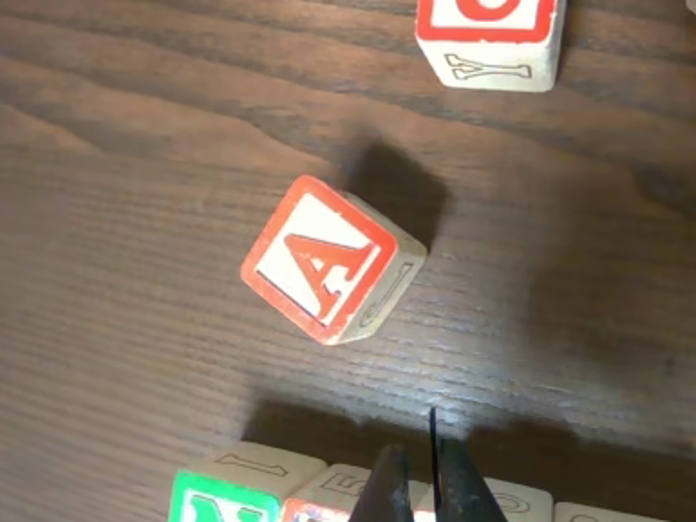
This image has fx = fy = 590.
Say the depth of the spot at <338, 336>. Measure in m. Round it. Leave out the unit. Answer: 0.13
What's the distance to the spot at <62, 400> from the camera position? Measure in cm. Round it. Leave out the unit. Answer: 20
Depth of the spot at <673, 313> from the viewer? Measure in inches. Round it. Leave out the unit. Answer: 5
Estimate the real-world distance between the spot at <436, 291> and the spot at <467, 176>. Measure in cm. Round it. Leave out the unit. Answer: 3
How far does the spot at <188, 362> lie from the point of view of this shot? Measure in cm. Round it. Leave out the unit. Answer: 18
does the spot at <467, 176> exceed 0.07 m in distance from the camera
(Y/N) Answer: Y
